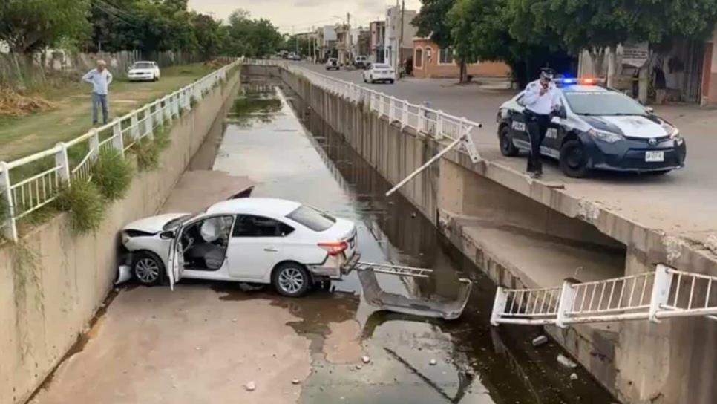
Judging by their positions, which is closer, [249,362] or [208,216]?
[249,362]

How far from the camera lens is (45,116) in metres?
23.2

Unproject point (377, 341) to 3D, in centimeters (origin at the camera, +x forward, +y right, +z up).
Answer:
(1033, 26, -191)

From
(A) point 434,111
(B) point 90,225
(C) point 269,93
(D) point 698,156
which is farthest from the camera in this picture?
(C) point 269,93

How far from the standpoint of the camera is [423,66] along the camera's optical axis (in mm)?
71062

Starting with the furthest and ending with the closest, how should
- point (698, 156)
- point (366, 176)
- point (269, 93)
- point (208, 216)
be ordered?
1. point (269, 93)
2. point (366, 176)
3. point (698, 156)
4. point (208, 216)

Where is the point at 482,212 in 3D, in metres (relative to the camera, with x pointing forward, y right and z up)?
(16.23, 2.66, -0.21)

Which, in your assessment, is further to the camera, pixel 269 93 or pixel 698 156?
pixel 269 93

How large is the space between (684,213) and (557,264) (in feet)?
9.89

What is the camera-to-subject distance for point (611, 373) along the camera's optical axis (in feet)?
29.0

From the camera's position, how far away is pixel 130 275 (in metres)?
12.1

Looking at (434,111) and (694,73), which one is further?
(694,73)

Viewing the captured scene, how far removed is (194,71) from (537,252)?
56.8 m

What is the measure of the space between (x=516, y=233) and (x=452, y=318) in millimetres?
4337

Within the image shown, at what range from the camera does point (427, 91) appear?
1700 inches

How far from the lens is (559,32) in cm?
2631

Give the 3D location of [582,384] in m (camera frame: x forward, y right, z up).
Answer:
(9.24, 2.73, -2.22)

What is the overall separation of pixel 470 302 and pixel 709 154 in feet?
23.4

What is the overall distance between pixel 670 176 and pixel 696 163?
200 cm

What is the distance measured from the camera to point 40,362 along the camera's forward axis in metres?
8.41

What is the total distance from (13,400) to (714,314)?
6.72 metres

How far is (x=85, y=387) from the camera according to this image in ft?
28.1

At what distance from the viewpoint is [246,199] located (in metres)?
12.4
